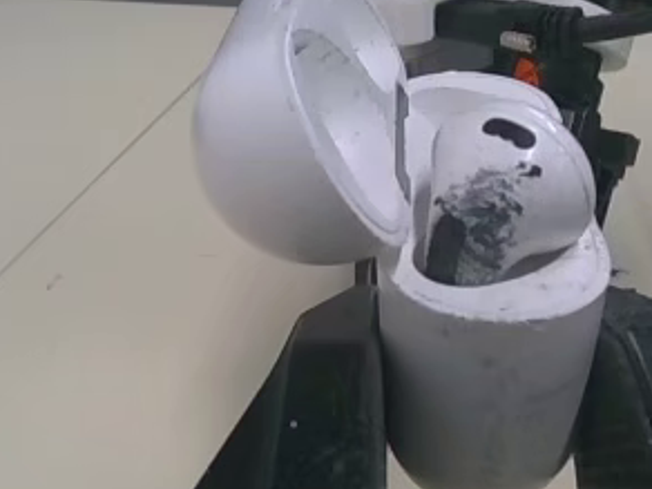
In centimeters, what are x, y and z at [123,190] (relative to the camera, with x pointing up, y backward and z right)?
(2.5, -41.3, -9.2)

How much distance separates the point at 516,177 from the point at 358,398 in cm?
2.2

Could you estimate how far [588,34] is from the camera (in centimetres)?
21.1

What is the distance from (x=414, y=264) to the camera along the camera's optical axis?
2.89 inches

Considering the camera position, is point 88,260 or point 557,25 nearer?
point 557,25

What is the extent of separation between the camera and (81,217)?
0.390 m

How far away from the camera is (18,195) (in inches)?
16.12

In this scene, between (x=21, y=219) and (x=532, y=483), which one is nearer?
(x=532, y=483)

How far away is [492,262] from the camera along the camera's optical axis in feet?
0.233

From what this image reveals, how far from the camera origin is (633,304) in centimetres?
7.7

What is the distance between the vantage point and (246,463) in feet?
0.219

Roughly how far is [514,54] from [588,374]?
15.1cm

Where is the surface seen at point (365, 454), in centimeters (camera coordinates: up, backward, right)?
(-1.5, -6.5, 0.3)

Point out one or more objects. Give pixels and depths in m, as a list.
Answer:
- earbud case [483, 382]: 0.073 m

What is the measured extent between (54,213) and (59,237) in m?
0.022

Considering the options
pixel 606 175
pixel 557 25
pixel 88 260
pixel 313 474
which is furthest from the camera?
pixel 88 260

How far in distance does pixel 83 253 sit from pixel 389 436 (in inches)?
11.85

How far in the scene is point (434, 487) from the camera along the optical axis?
83 mm
